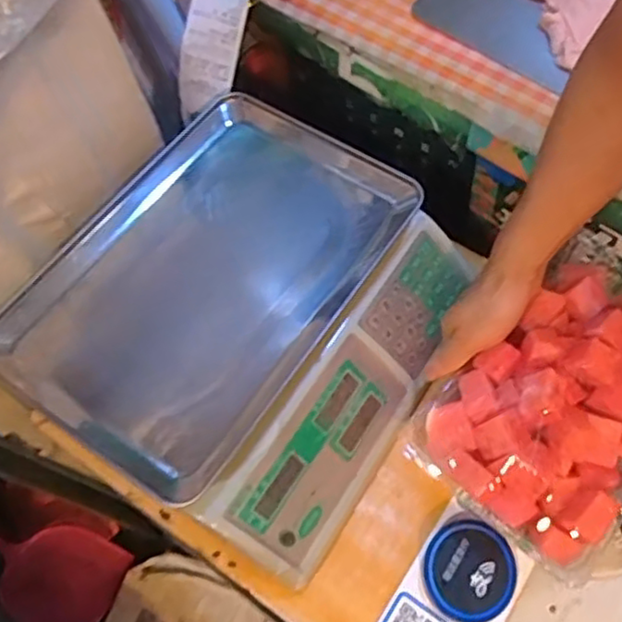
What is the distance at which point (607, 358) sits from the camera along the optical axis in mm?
509

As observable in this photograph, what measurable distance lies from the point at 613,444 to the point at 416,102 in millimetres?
371

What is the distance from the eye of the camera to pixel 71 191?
62.2 cm

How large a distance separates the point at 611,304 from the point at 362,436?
0.820 feet

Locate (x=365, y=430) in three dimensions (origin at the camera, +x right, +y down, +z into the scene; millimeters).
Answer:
(51, 102, 582)

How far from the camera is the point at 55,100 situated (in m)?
0.570

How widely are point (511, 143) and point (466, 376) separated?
8.75 inches

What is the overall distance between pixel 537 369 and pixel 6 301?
1.505 feet

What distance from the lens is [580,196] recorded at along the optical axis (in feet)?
1.449

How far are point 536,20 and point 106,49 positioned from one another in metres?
0.400

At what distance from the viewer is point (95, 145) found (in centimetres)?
62.4

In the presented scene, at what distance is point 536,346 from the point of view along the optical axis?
0.536 m

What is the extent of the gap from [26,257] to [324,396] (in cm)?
29.0

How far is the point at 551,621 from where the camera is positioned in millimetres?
1106

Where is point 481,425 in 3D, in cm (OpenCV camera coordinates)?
(14.0, 9.1, 52.9)

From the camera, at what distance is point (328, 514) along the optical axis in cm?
56.5

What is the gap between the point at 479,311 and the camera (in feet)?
1.690

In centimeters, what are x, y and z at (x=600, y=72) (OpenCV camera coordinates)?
(17.2, -14.1, 36.6)
